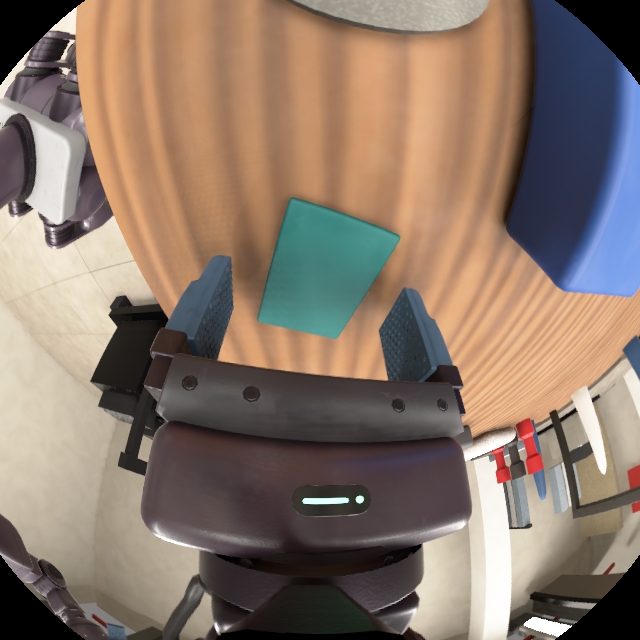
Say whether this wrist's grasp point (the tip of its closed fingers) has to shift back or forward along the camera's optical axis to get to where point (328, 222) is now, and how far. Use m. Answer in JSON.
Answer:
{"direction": "back", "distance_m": 0.022}

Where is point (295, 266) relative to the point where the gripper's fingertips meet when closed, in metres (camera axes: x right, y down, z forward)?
(-0.010, -0.017, -0.003)

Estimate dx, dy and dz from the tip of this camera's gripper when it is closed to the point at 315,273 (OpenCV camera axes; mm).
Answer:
(0, -13, 1)

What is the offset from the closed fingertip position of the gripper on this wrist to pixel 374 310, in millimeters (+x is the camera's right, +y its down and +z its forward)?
(40, 6, 28)

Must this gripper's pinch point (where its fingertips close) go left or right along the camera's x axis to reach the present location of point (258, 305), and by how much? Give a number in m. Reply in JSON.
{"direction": "left", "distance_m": 0.038}

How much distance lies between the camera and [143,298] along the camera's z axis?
116.7 centimetres

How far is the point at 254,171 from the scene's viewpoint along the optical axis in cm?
9.2

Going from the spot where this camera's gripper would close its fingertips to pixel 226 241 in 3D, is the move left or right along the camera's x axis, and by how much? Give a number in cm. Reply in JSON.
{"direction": "left", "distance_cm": 4.8}

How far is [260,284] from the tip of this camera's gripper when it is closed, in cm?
3.6

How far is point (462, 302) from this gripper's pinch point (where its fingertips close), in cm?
10.9

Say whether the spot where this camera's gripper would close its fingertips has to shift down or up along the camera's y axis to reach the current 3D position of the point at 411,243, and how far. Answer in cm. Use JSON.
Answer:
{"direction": "up", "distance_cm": 2.9}

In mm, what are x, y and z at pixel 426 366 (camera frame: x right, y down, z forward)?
(45, 20, 94)

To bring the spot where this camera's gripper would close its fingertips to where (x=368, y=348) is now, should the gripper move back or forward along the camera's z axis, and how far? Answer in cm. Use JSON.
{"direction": "forward", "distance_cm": 6.0}

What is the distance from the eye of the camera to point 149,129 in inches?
2.62

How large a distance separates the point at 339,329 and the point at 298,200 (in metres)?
0.093

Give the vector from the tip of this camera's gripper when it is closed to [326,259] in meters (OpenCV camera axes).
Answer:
(0.006, -0.020, -0.006)

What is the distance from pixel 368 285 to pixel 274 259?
0.056 meters

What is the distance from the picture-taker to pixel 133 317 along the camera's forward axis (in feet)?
3.468

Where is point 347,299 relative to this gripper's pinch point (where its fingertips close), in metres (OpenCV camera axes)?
(0.020, 0.000, 0.015)

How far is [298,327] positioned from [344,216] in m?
0.084
